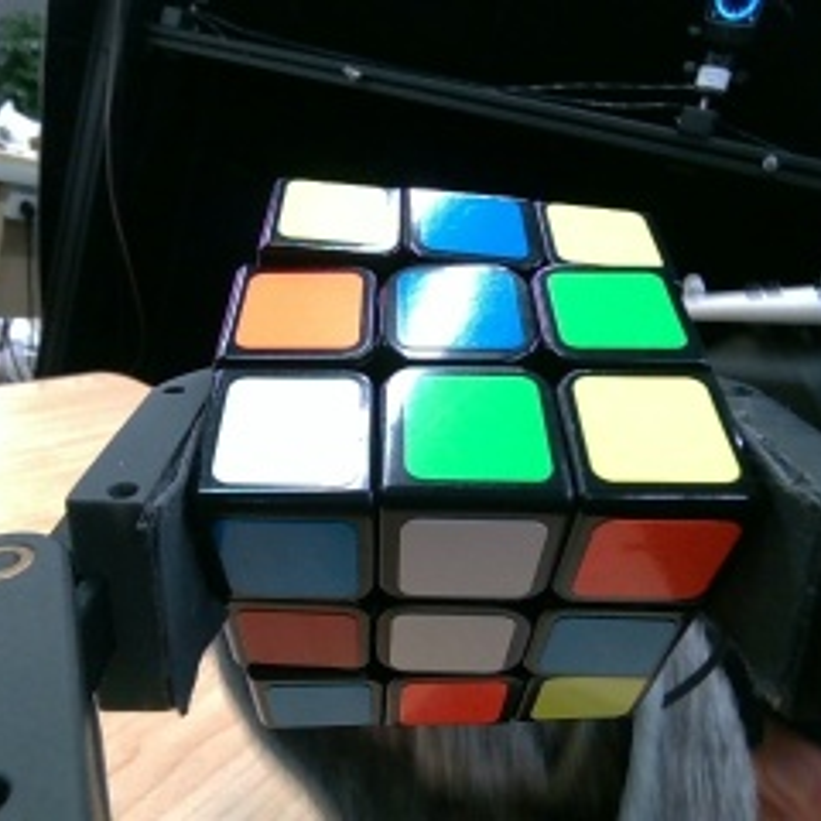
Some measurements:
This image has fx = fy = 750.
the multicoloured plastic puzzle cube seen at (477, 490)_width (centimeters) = 5.8
